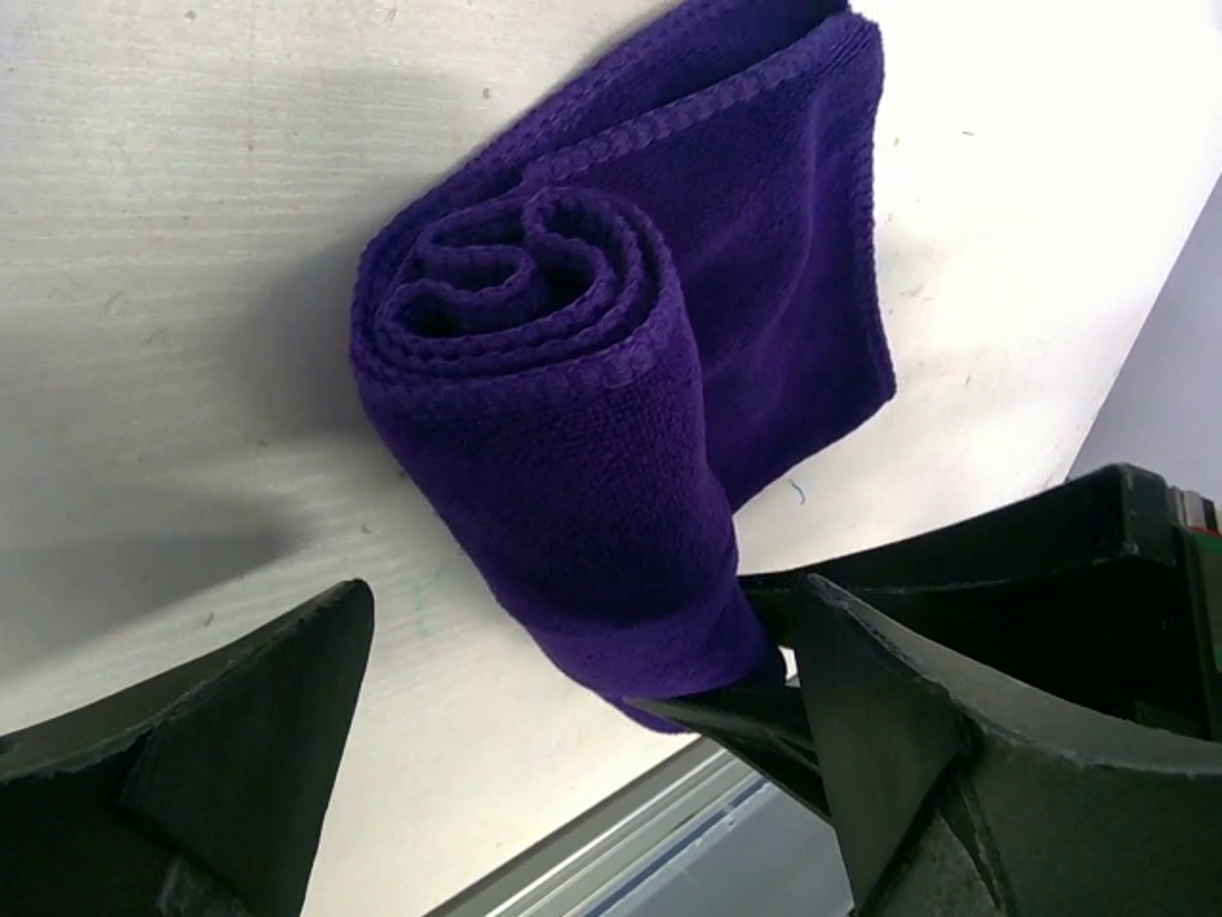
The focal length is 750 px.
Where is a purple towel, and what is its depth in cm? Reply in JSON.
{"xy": [617, 323], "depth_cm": 10.8}
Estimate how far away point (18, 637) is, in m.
0.127
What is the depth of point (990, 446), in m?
0.441
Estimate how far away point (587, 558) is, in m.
0.129
